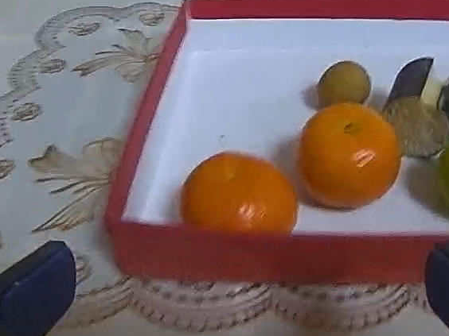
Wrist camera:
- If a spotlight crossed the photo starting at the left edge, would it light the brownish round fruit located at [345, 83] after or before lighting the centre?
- after
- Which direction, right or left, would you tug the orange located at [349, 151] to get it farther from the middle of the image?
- right
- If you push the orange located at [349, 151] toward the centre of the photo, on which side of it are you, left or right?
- right
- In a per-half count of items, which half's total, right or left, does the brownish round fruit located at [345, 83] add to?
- right
